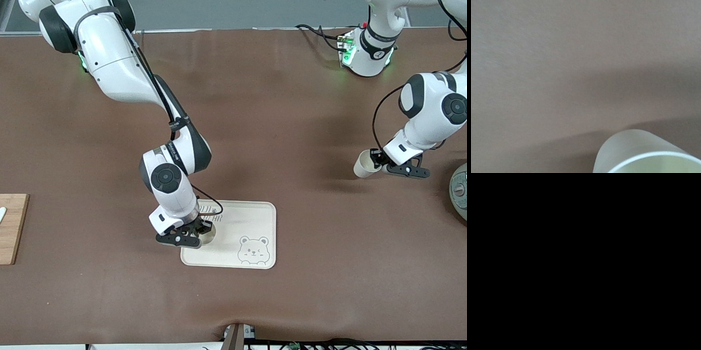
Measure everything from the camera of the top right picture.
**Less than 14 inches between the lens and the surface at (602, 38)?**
Yes

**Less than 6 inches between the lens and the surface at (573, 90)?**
No

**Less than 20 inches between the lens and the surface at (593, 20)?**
Yes

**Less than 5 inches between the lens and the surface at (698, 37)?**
No

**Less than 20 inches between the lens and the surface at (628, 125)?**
Yes

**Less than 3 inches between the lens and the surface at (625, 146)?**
No

